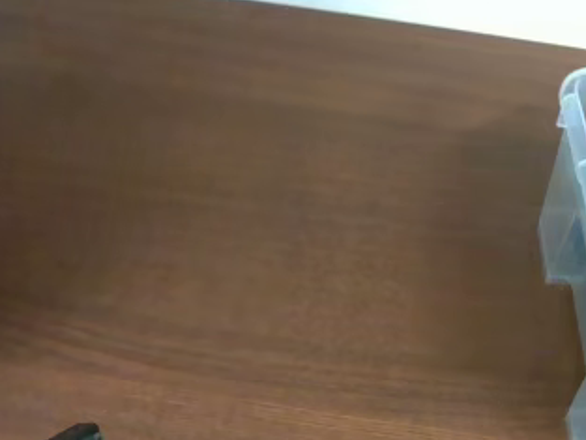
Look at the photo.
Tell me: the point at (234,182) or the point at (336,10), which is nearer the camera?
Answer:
the point at (234,182)
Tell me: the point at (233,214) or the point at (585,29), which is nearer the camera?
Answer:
the point at (233,214)
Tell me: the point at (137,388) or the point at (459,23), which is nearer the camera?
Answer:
the point at (137,388)
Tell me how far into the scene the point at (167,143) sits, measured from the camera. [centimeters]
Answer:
54.6cm
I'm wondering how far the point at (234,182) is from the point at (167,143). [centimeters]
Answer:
7.4cm
